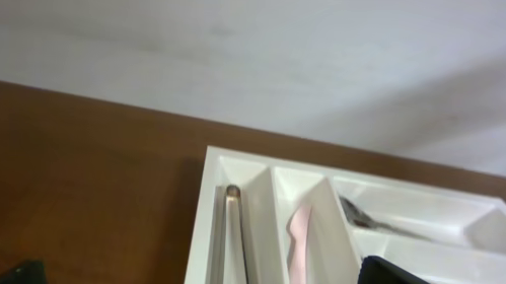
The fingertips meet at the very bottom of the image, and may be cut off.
Operator: lateral delta fingertips to the pale pink utensil
In centimeters, please. Leave out the unit. Count left as positive.
Robot: -12.5
Operator: What advance is still needed to bring the fingertips level with the pale pink utensil? In centimeters, please. Leave out the unit.
Robot: 28.0
